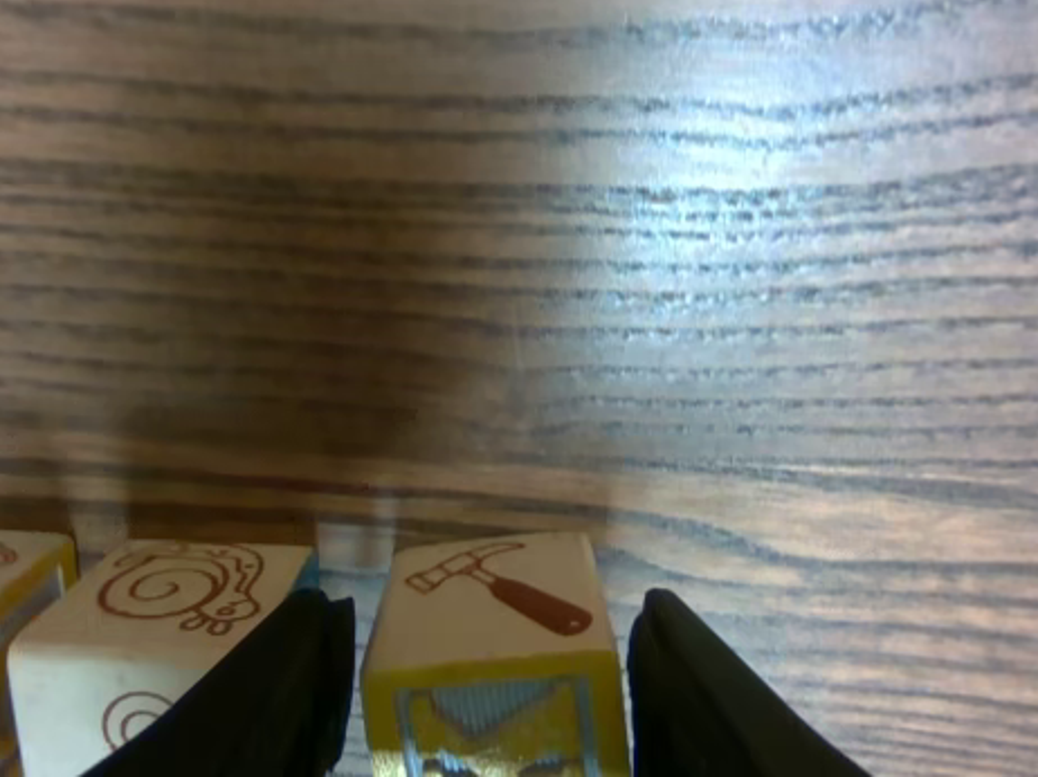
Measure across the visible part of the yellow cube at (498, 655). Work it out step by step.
Actual size: about 2.9 cm
Edges: (367, 655), (616, 655)
Apparent size = 616 - 367 = 249 px
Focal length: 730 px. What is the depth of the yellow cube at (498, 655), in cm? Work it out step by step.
Distance = focal length * actual size / apparent size = 730 * 2.9 / 249 = 8.5 cm
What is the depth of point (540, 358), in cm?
10.5
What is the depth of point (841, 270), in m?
0.10
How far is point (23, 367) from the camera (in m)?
0.11
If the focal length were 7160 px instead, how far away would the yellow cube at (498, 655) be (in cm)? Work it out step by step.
Distance = focal length * actual size / apparent size = 7160 * 2.9 / 249 = 83.4 cm
